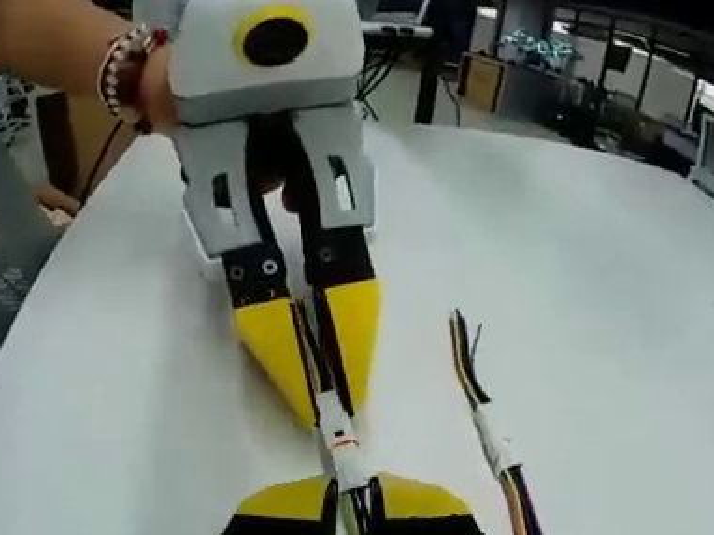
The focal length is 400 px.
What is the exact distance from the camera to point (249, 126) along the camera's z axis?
0.500 ft

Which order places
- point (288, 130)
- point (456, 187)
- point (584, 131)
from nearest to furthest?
point (288, 130)
point (456, 187)
point (584, 131)

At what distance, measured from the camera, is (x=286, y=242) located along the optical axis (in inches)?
10.69

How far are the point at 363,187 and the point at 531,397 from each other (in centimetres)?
12.9

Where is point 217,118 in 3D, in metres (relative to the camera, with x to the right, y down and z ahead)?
(-0.054, -0.060, 0.143)

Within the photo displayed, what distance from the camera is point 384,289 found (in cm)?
23.7

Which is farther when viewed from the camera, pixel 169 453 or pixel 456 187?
pixel 456 187

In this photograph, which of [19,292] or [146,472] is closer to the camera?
[146,472]

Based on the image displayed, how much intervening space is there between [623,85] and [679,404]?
5.406 metres

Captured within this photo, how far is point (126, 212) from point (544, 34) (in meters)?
6.185

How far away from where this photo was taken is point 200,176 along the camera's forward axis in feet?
0.473

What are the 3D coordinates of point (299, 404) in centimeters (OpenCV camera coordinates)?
(-2.0, 4.9, 13.5)

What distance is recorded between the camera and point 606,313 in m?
0.240

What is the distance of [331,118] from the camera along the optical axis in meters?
0.160

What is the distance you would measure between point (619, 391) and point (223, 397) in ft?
0.693

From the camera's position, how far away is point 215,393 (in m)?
0.163

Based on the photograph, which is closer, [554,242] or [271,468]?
[271,468]

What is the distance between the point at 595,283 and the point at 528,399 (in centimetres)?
14.9

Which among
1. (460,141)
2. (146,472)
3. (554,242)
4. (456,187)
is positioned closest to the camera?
(146,472)

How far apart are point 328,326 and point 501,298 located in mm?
140

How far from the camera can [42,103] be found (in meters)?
1.398

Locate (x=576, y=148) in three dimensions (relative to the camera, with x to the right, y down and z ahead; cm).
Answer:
(42.6, -24.0, 66.5)

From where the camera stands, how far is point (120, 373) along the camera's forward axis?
165 millimetres
